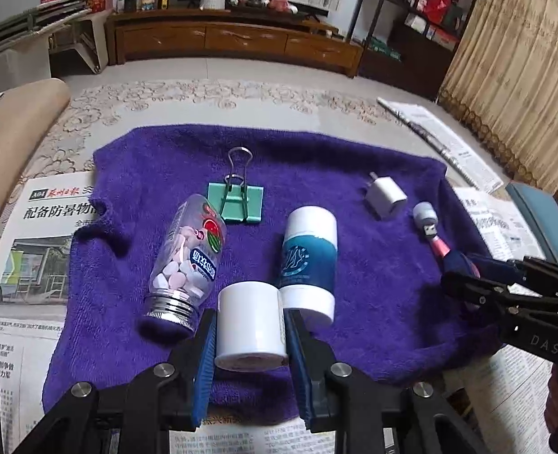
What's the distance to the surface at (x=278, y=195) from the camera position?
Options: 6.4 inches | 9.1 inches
9.1 inches
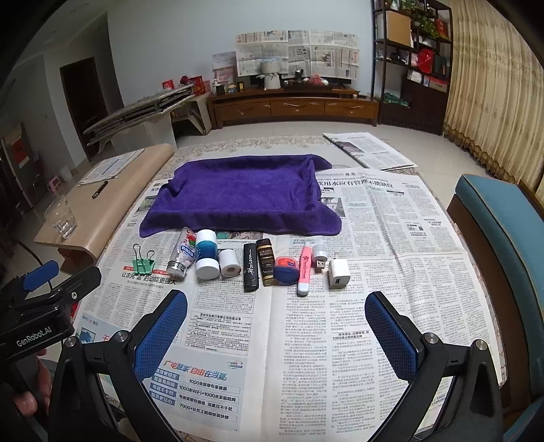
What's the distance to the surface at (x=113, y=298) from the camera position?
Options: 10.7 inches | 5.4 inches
10.7 inches
